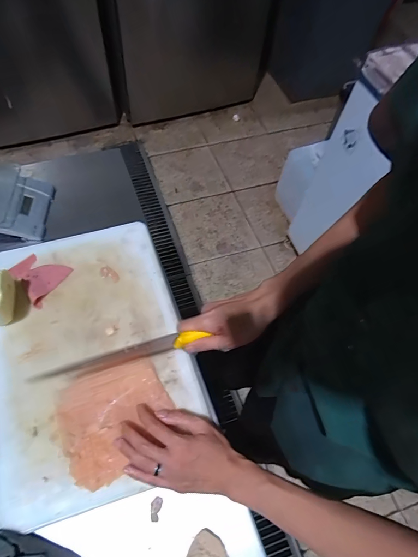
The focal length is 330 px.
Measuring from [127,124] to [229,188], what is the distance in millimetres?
813

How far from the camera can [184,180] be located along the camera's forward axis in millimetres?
1990

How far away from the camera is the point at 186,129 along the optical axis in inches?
87.16

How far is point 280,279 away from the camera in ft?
1.476

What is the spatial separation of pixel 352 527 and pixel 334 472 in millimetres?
81

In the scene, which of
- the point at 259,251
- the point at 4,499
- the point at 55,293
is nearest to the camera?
the point at 4,499

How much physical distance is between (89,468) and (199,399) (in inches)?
6.99

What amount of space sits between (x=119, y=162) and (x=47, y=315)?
0.428 m

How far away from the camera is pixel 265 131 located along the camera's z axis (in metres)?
2.267

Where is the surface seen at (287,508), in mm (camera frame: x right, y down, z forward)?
(85, 252, 344)

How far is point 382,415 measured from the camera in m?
0.267

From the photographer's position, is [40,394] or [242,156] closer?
[40,394]

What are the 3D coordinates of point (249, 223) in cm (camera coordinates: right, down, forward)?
(20.7, -28.4, 183.5)

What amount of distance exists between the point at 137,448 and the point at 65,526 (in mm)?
138

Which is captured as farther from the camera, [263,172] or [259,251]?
[263,172]

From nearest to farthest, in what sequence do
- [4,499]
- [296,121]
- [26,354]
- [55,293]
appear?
1. [4,499]
2. [26,354]
3. [55,293]
4. [296,121]

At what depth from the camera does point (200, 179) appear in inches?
79.14

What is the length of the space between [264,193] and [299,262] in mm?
1573

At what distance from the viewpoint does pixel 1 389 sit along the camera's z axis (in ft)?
1.466

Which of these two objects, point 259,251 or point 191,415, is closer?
point 191,415

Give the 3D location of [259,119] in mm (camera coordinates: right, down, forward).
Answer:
(318, -1035, 2321)

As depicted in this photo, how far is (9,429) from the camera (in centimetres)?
42.3

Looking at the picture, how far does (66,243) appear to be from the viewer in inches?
23.35
